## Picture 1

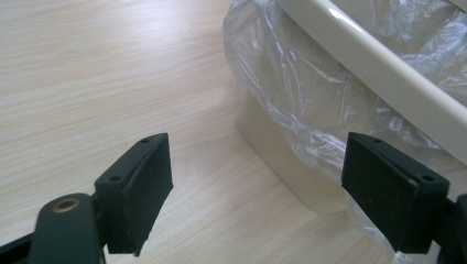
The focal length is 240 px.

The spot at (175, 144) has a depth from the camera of 23.1 cm.
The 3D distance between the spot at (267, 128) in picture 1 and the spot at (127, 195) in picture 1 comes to 16.1 cm.
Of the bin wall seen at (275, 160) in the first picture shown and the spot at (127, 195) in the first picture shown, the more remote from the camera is the bin wall seen at (275, 160) in the first picture shown.
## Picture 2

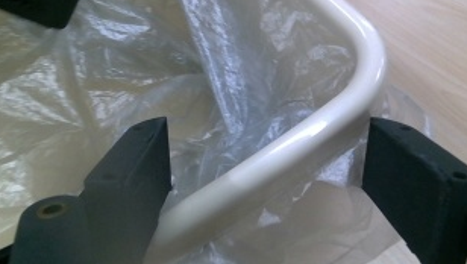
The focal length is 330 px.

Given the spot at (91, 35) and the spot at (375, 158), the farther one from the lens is the spot at (91, 35).
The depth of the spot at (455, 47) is 28.0 cm.
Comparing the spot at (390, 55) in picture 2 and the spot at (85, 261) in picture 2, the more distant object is the spot at (390, 55) in picture 2.
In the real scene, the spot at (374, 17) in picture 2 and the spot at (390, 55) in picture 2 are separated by 4.8 cm, point to point.
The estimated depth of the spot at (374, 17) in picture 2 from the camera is 31.0 cm.
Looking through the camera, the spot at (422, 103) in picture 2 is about 26.4 cm away.
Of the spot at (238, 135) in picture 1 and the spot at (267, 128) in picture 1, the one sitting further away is the spot at (238, 135) in picture 1.
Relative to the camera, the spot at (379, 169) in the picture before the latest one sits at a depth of 7.4 cm.
